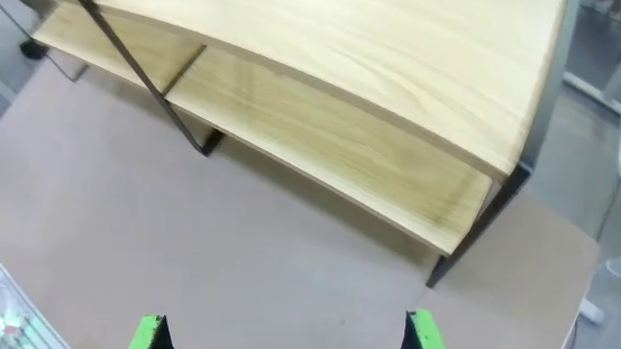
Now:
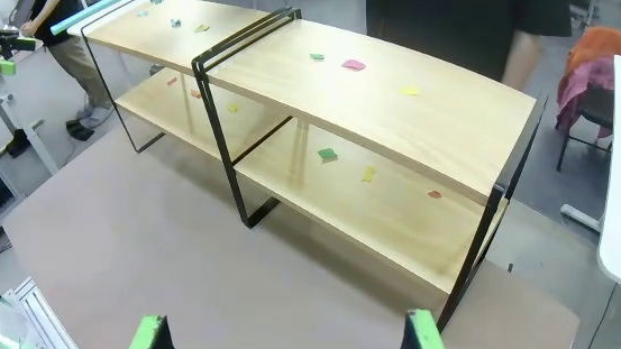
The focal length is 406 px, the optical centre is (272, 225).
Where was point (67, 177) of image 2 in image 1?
[7, 128]
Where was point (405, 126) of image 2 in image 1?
[376, 50]
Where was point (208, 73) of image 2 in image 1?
[97, 1]
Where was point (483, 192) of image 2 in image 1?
[502, 167]
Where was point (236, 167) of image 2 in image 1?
[168, 98]
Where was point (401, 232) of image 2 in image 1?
[384, 168]
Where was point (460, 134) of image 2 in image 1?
[462, 58]
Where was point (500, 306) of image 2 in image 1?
[509, 231]
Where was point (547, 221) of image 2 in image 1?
hidden
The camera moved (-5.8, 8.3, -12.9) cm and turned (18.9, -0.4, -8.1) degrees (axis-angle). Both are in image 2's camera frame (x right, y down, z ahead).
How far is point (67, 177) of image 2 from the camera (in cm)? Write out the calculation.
Match in image 1: (7, 128)
Lens distortion: too large to triangulate
Depth by eye ~ 97.4 cm
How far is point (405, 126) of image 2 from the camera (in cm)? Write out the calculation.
Match in image 1: (376, 50)
Lens distortion: too large to triangulate
Depth by eye ~ 39.7 cm
